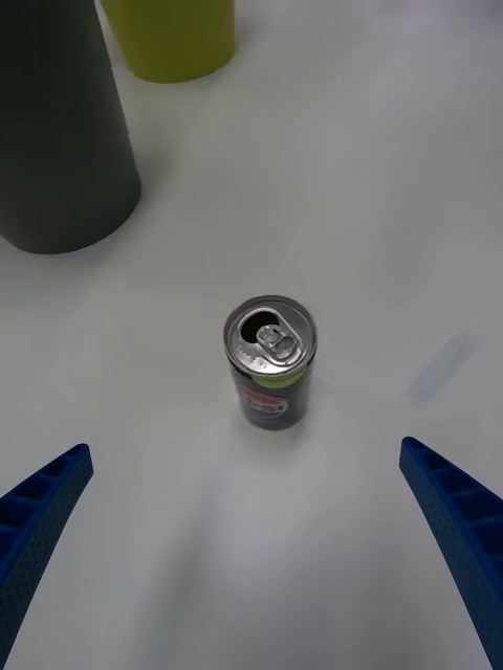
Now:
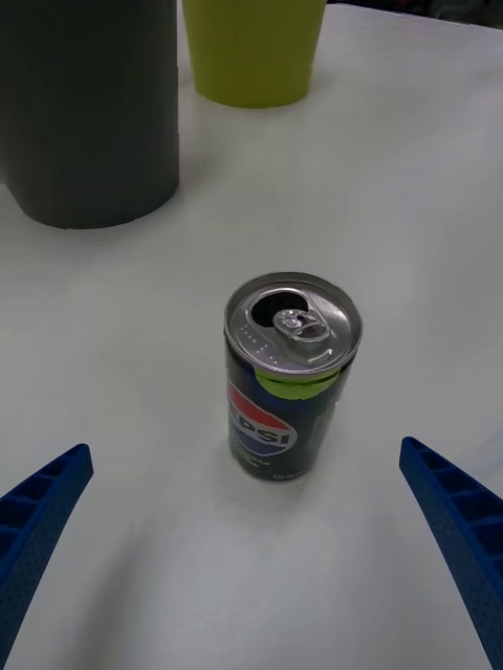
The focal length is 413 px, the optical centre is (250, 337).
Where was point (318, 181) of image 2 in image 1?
[264, 156]
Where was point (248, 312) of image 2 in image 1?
[239, 334]
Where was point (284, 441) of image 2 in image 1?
[280, 409]
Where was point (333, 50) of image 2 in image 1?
out of view
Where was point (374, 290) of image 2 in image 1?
[328, 257]
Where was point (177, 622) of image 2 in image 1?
[234, 535]
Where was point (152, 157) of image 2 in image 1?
[116, 175]
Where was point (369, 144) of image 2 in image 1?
[304, 103]
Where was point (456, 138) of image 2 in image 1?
[382, 79]
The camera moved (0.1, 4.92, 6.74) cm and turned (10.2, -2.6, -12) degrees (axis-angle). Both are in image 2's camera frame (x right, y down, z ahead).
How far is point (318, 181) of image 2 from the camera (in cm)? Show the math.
Match in image 1: (264, 156)
Lens distortion: small
Corrected for the turn = (264, 156) rotated by (-10.2, 2.6, 12) degrees = (309, 245)
Disparity in y = 245 - 181 = 64 px
Pixels from centre = 245 - 337 = -92 px
Depth = (focal length · move down - pixels from centre · move ahead) / disparity = (413 · 4.92 - (-92) · 6.74) / 64 = (2031.96 - (-620.08)) / 64 = 2652.04 / 64 = 41.4 cm
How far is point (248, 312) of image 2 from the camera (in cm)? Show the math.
Match in image 1: (239, 334)
Lens distortion: small
Corrected for the turn = (239, 334) rotated by (-10.2, 2.6, 12) degrees = (251, 407)
Disparity in y = 407 - 312 = 95 px
Pixels from centre = 407 - 337 = 70 px
Depth = (focal length · move down - pixels from centre · move ahead) / disparity = (413 · 4.92 - 70 · 6.74) / 95 = (2031.96 - 471.8) / 95 = 1560.16 / 95 = 16.4 cm
